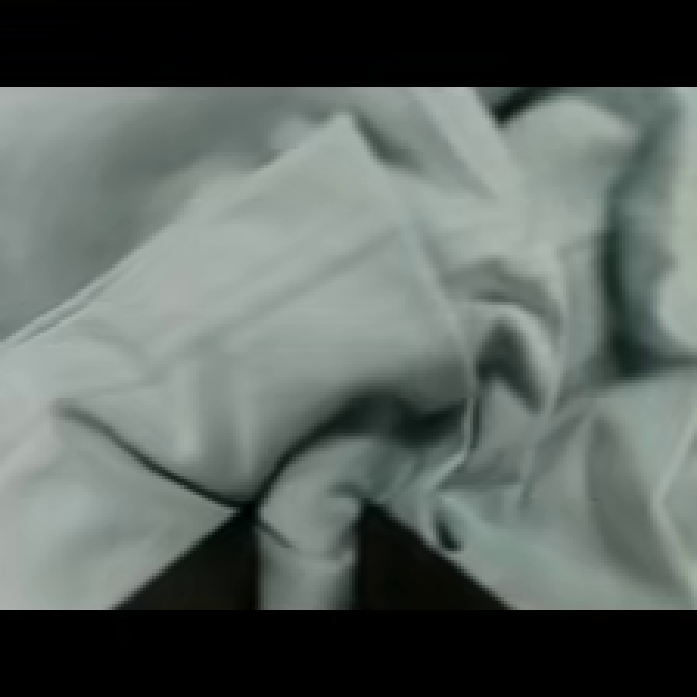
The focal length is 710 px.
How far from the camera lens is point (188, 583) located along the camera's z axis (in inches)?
5.46

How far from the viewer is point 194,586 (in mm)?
138

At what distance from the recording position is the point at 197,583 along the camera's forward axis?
0.139 metres
